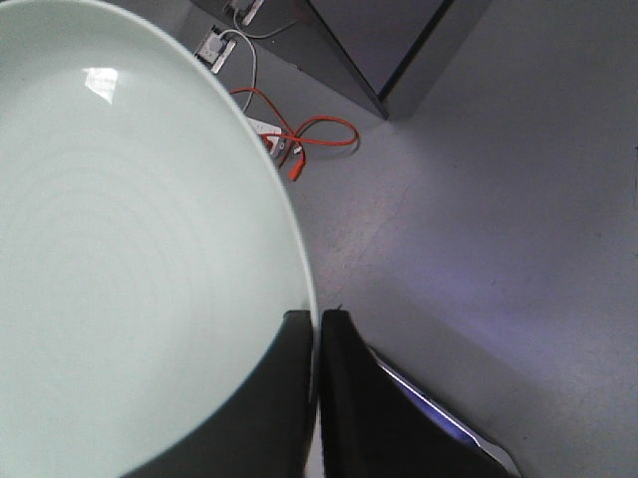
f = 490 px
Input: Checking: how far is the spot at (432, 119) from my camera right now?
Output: 1.19m from the camera.
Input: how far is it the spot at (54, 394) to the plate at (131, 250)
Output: roughly 0.06m
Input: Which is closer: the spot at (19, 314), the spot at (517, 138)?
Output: Closer: the spot at (19, 314)
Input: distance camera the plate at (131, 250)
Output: Approximately 0.15m.
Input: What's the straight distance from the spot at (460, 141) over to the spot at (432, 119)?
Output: Estimated: 0.10m.
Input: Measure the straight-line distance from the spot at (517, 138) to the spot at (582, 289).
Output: ~0.33m
